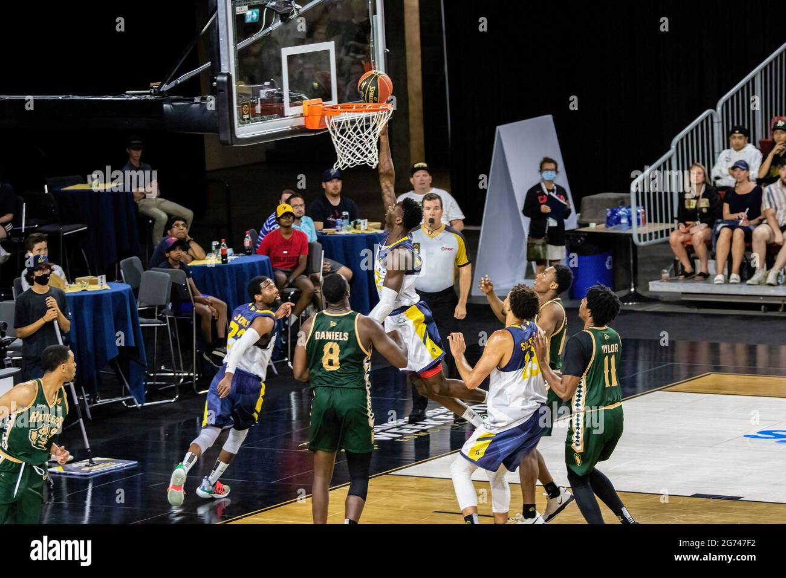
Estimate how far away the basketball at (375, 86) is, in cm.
1085.9
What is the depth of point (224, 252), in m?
13.383
